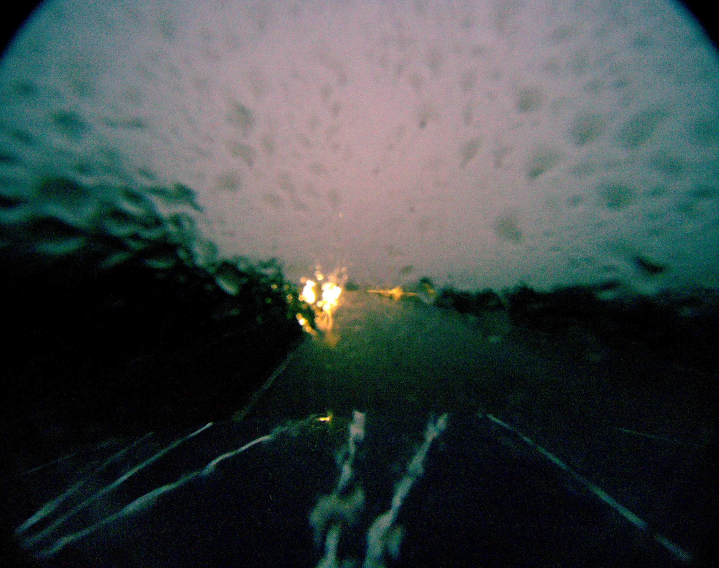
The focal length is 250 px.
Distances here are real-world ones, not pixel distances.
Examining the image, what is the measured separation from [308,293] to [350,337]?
180 ft

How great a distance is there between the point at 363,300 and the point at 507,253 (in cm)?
2343

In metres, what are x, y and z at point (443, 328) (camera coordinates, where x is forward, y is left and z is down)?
(9.01, -2.96, 1.48)

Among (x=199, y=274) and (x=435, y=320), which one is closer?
(x=199, y=274)

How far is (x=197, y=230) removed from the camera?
9.80 m

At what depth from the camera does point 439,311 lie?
545 inches

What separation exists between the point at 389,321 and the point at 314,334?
146 inches

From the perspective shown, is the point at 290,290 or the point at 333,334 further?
the point at 290,290

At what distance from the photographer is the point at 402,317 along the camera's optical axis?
39.3 feet

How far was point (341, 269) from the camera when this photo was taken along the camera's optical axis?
3.25 m

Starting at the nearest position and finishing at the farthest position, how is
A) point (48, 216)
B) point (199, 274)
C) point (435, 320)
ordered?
1. point (48, 216)
2. point (199, 274)
3. point (435, 320)

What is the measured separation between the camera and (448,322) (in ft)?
33.5

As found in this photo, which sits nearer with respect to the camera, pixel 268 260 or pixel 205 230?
pixel 205 230

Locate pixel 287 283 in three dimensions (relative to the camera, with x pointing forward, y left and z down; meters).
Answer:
(32.04, 9.36, -0.40)

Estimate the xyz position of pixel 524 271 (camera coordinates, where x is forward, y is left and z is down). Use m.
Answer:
(2.47, -1.60, -0.15)

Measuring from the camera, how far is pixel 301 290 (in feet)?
259

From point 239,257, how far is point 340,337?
8.46 m

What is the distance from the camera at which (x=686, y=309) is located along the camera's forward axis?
4125 centimetres

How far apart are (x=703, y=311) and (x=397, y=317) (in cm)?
5963

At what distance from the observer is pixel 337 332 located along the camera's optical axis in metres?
8.96

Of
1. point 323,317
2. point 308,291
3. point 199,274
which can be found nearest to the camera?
point 199,274

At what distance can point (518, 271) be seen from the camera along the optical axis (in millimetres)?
2410

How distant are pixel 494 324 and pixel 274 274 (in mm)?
25525
